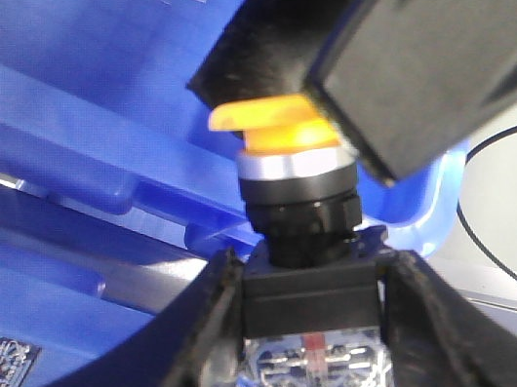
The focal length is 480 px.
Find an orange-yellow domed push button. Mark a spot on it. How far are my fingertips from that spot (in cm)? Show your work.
Where the fingertips would meet: at (311, 313), depth ≈ 11.6 cm
Orange-yellow domed push button: at (283, 123), depth ≈ 10.4 cm
Ahead = object depth - fingertip depth = 10.4 - 11.6 = -1.2 cm
Right of the fingertips ≈ -0.6 cm
Down from the fingertips ≈ -4.5 cm
Total distance = √(ahead² + right² + down²) = √((-1.2)² + (-0.6)² + (-4.5)²) = 4.7 cm
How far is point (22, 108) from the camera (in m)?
0.14
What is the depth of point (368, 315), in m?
0.11
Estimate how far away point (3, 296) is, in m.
0.14
